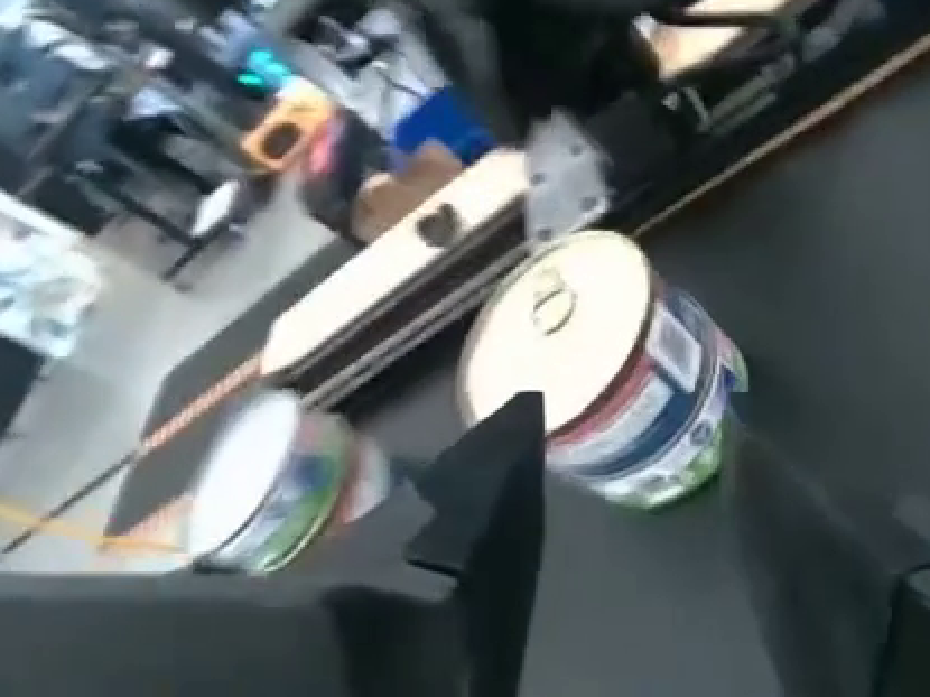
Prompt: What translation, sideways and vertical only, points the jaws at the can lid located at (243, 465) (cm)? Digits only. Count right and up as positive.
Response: [-17.7, -14.6]

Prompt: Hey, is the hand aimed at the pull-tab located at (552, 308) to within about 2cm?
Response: no

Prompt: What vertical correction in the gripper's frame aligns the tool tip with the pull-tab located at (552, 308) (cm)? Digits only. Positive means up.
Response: -3.9

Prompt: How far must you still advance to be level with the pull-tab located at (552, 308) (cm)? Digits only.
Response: 15.6

